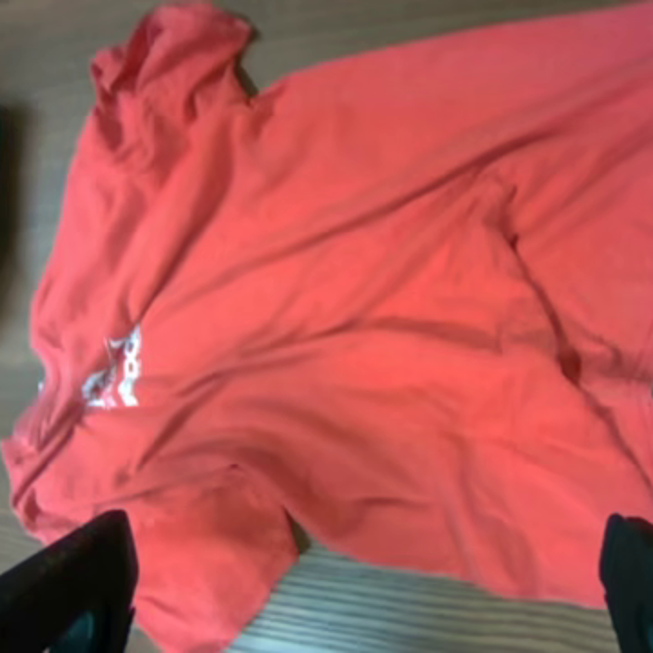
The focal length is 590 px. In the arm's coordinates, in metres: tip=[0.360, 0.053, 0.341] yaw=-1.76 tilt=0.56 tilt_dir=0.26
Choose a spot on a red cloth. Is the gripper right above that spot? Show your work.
Red cloth: pixel (372, 265)
Going straight down, the gripper lands at: (508, 405)
Gap right in the picture ~ -0.106 m
Gap up in the picture ~ 0.108 m
Picture right, in the arm's axes = (cos(yaw), sin(yaw)) = (cos(-1.76), sin(-1.76)) = (-0.188, -0.982)
Picture up, in the arm's axes = (-sin(yaw), cos(yaw)) = (0.982, -0.188)
Move = gap right * picture right + gap up * picture up = -0.106 * (-0.188, -0.982) + 0.108 * (0.982, -0.188) = (0.126, 0.084) m
Target = tip + move = (0.360, 0.053) + (0.126, 0.084) = (0.486, 0.137) m
Distance to move = sqrt(0.126**2 + 0.084**2) = 0.151 m
Lined up (within 0.02 m)? 0.151 >= 0.02, so no
